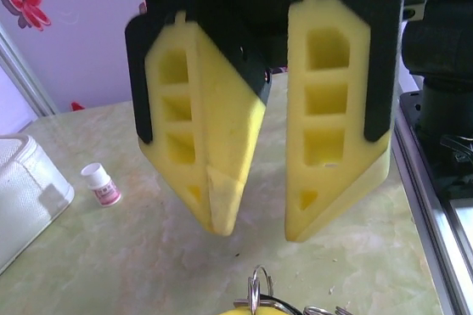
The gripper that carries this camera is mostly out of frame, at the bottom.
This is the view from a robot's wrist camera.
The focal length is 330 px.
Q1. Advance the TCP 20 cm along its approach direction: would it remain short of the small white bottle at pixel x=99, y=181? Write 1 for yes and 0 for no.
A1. 1

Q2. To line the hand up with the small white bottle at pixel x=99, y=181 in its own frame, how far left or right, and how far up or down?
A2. Move the gripper 18.7 cm to the left and 10.3 cm down.

